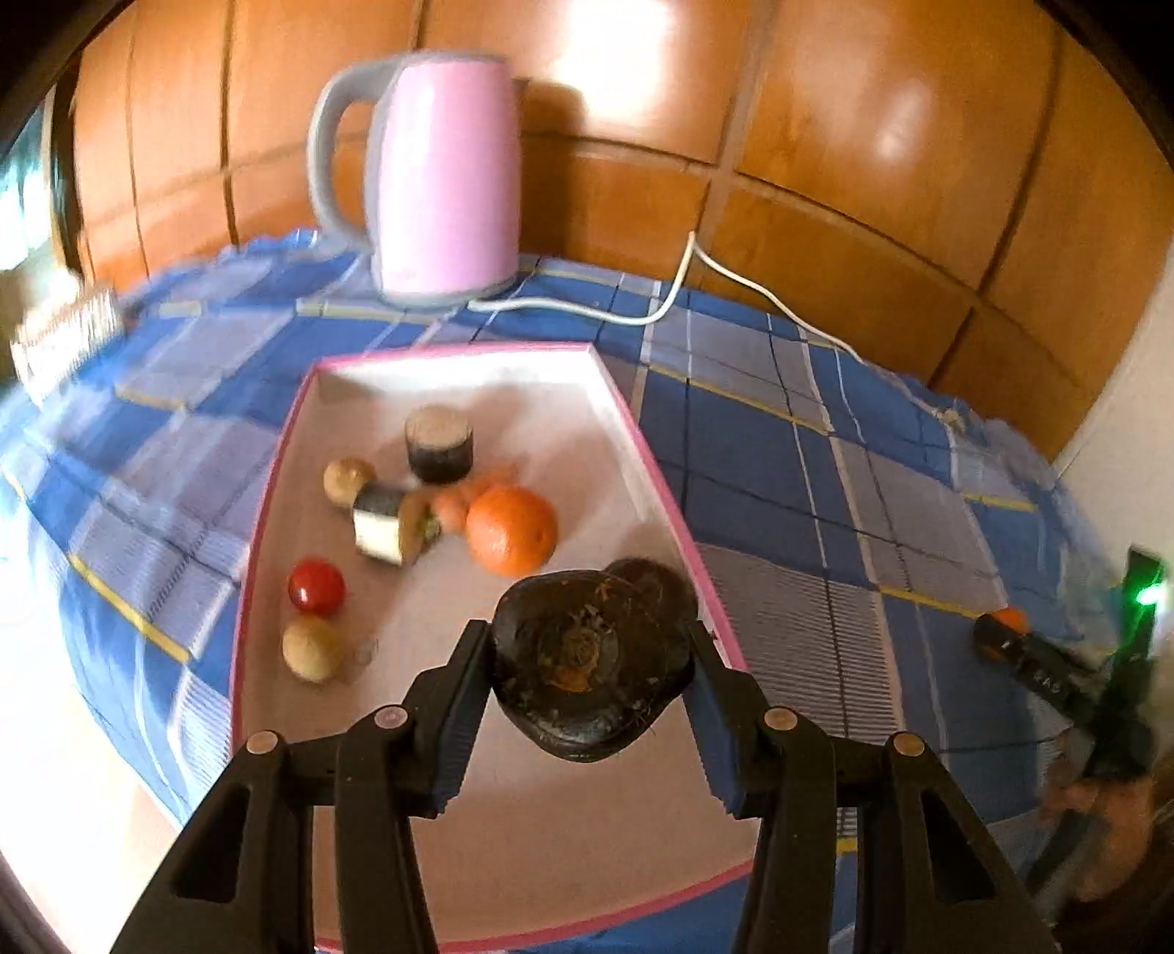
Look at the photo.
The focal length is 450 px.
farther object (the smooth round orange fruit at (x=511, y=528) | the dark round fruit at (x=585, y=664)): the smooth round orange fruit
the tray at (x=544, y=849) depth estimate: 5 inches
